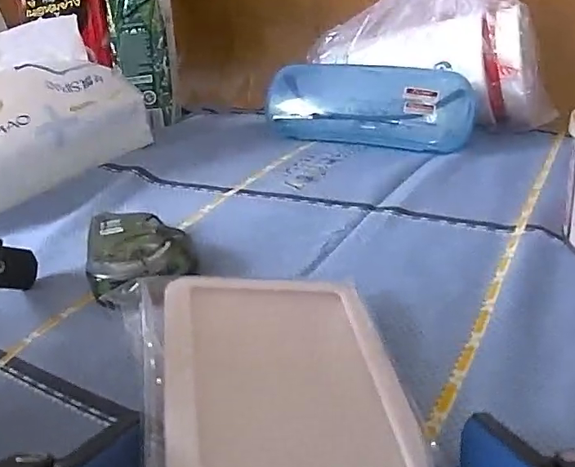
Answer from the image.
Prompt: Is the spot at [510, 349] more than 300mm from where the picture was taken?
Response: No.

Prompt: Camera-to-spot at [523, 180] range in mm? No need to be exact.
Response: 313mm.

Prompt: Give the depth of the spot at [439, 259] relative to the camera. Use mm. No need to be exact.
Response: 247mm.

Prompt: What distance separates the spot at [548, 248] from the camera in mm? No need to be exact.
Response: 242mm.

